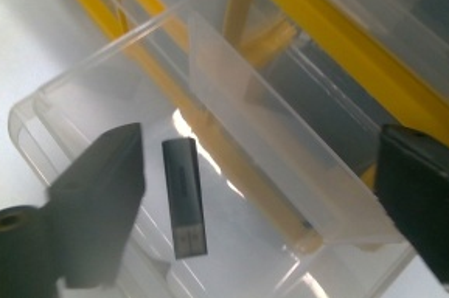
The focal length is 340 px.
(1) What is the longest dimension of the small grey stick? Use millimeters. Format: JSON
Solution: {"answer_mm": 61}
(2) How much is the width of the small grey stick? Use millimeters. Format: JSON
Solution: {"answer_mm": 16}
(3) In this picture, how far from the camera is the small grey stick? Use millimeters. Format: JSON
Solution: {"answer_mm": 172}
